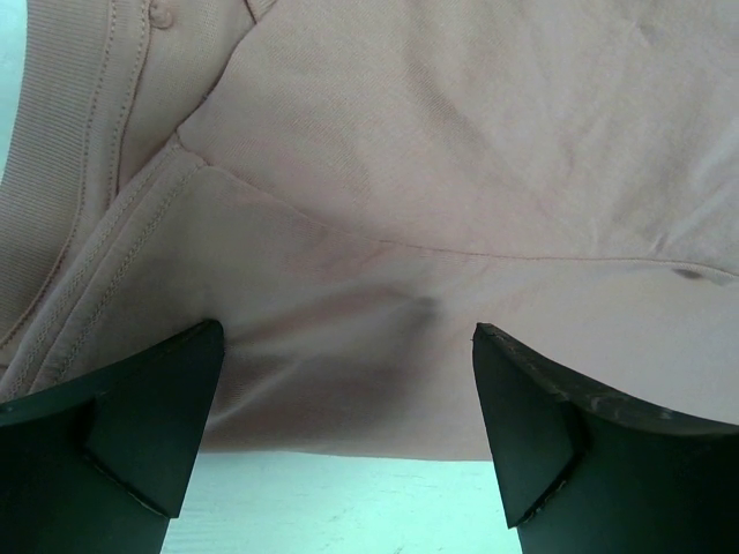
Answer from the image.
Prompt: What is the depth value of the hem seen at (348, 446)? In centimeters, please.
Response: 18.9

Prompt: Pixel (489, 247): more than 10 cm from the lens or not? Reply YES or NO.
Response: YES

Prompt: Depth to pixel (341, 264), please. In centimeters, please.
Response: 15.6

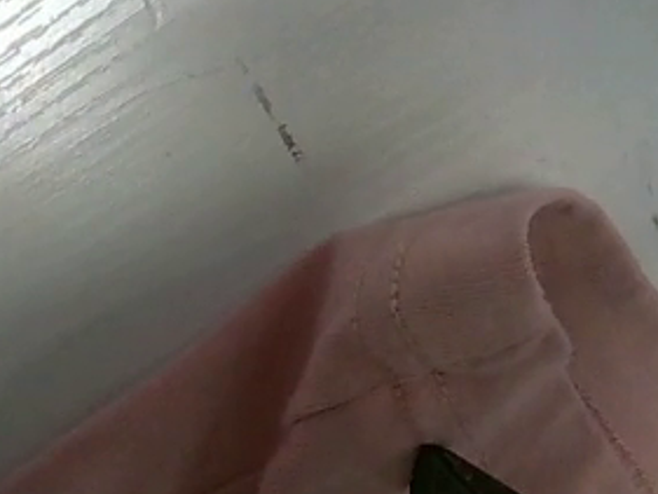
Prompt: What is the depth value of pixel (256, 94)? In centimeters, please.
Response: 14.2

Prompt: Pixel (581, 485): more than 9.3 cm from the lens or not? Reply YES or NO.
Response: YES

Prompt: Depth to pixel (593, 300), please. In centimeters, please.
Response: 15.7

